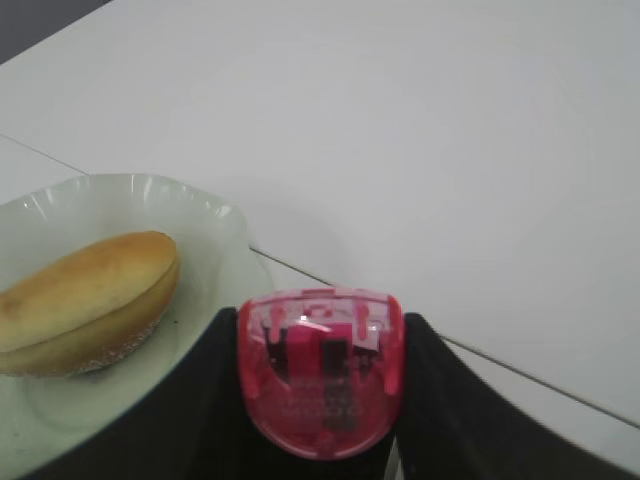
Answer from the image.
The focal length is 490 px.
Of the two, the spot at (255, 16) and the spot at (450, 337), which is closest to the camera?
Answer: the spot at (450, 337)
how much behind the spot at (394, 253) is the spot at (8, 73)
I need it in mm.
Answer: Around 209 mm deeper.
Does the spot at (4, 32) lie farther from the camera than the spot at (543, 363)? Return a boolean.
Answer: True
Give the depth of the spot at (151, 134) relative to the camera. I need it in mm.
Answer: Roughly 460 mm from the viewpoint.
Please estimate how far the spot at (8, 73) lies from the spot at (394, 253). I need it in mm.
Answer: 493 mm
Please compute the straight-line distance between the spot at (4, 32) and the spot at (450, 337). I need it in mm.
Answer: Around 1011 mm.
Report the point-to-point distance between the spot at (151, 134) and the spot at (543, 363). I need it in mm.
Answer: About 373 mm, straight-line.
